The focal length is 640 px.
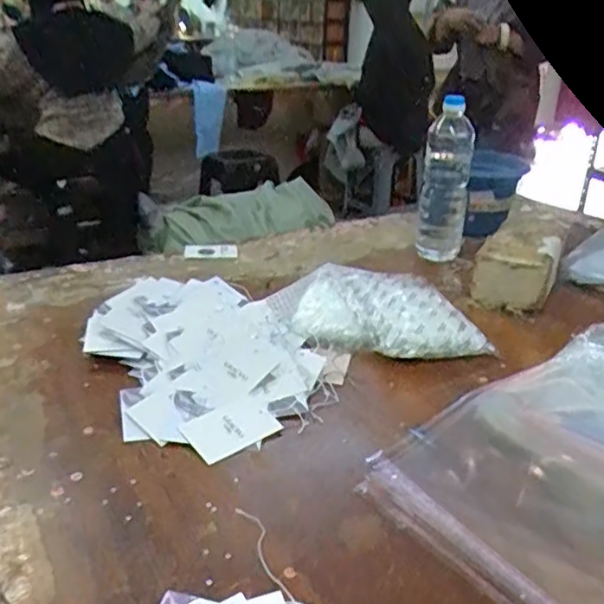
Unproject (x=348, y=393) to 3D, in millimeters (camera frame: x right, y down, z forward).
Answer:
(54, 106, 740)

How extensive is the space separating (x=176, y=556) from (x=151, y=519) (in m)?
0.05

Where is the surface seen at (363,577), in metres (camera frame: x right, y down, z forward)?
(0.048, 0.215, 0.500)

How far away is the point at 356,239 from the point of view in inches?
46.67

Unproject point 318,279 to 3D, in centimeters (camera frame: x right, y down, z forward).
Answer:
(2.5, -3.3, 93.5)

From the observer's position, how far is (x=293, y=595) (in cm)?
47.7

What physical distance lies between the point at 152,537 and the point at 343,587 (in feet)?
0.53

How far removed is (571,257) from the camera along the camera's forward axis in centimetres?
104.5

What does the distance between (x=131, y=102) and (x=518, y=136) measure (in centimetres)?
154.9

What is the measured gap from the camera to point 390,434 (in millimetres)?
678

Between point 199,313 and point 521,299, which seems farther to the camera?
point 521,299

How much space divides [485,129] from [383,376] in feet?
5.91

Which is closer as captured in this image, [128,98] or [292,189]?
[292,189]

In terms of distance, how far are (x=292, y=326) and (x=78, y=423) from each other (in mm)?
291

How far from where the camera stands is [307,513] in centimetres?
56.3

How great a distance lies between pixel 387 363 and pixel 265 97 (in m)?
2.27

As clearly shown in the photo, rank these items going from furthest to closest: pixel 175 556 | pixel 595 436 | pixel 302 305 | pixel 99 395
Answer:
pixel 302 305, pixel 99 395, pixel 595 436, pixel 175 556

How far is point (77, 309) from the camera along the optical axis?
2.975ft

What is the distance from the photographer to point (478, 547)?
52.6 cm

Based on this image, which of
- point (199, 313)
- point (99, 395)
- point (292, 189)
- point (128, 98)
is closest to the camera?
point (99, 395)

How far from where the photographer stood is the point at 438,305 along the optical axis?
0.84 meters

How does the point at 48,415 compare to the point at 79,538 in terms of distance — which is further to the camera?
the point at 48,415

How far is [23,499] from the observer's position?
571 mm
